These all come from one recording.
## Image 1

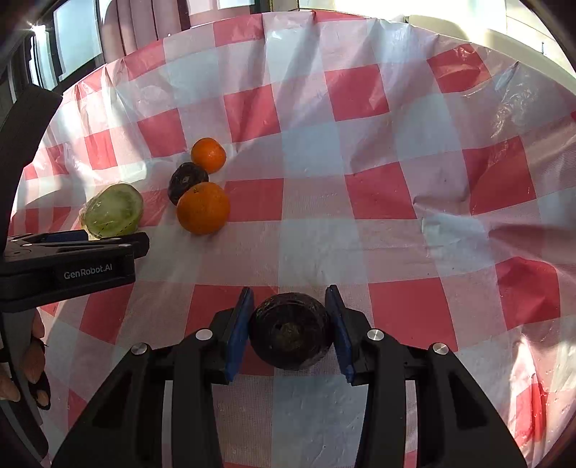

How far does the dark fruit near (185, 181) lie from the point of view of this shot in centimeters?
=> 17.9 centimetres
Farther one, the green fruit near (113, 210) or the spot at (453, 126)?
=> the green fruit near (113, 210)
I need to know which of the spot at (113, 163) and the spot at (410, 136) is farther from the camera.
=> the spot at (113, 163)
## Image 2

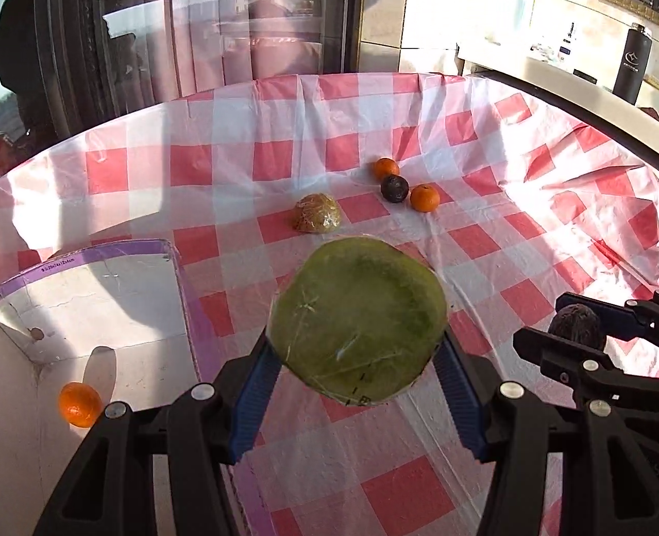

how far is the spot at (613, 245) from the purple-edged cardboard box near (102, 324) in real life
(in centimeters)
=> 67.7 centimetres
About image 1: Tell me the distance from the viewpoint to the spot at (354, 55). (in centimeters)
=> 15.3 centimetres
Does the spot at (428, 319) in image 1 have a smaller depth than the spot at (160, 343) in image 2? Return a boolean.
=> true
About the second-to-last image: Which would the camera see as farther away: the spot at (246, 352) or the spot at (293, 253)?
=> the spot at (293, 253)
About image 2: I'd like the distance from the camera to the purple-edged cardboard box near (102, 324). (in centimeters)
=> 24.7 centimetres
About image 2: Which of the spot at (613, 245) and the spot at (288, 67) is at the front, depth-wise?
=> the spot at (613, 245)
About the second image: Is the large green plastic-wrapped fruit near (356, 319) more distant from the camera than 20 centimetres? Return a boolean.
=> false
